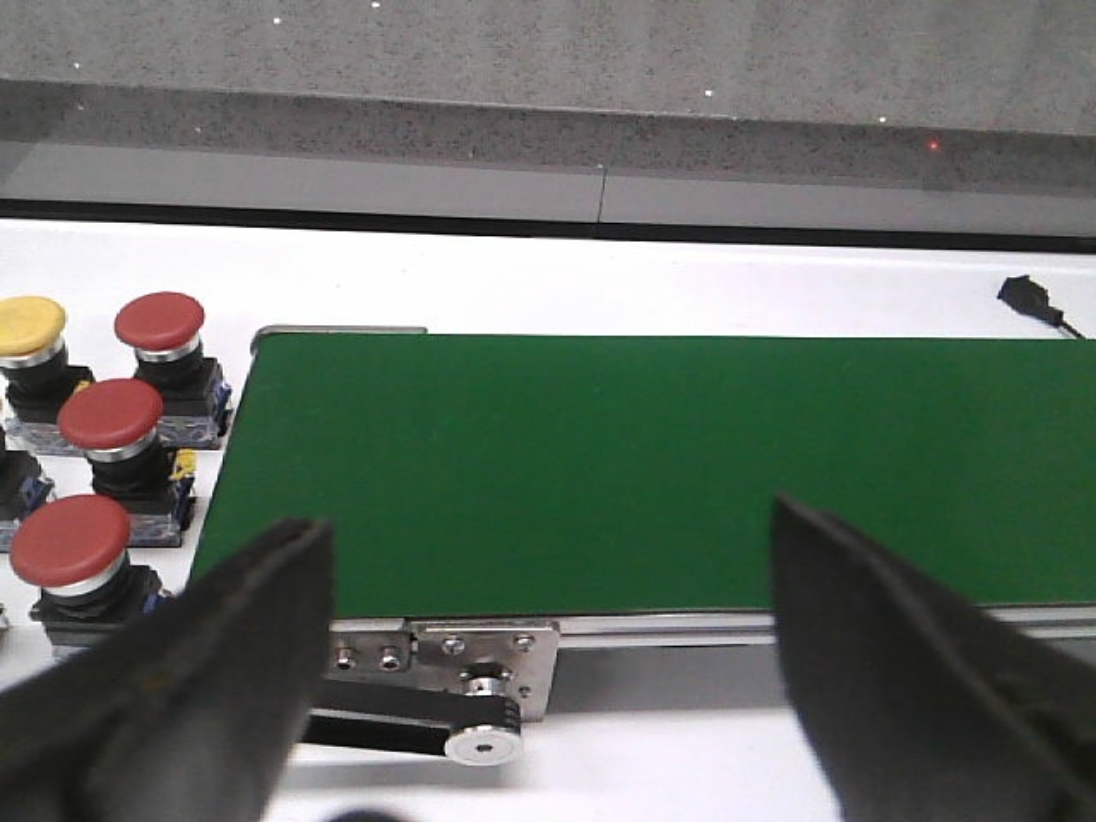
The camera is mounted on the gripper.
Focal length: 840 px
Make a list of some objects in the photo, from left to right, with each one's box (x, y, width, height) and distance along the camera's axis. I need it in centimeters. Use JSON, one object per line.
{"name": "yellow round button", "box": [0, 296, 67, 60], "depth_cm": 37.5}
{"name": "red round button", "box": [10, 495, 120, 92], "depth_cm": 29.8}
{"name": "red round button", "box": [58, 378, 106, 72], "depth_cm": 34.1}
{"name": "red round button", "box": [115, 291, 91, 60], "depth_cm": 38.2}
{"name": "green board", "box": [194, 334, 902, 284], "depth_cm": 33.4}
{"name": "black cable connector", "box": [997, 276, 89, 63], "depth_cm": 55.0}

